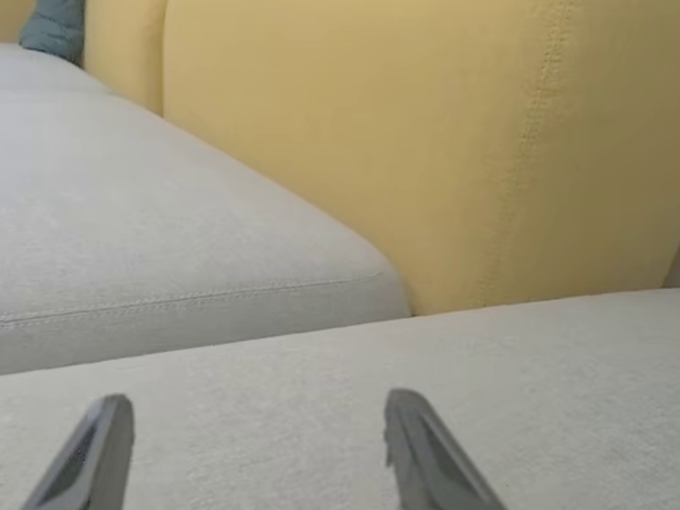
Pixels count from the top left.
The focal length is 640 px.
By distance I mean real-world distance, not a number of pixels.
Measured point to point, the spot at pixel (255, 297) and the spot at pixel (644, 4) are 43 centimetres apart.
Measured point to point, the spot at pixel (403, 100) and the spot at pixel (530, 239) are 22 centimetres apart.
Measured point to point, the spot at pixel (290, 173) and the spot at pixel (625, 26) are 48 centimetres apart.
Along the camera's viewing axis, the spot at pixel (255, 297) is 59 centimetres out.
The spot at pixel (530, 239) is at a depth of 68 centimetres.
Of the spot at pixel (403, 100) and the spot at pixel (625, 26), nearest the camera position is the spot at pixel (625, 26).
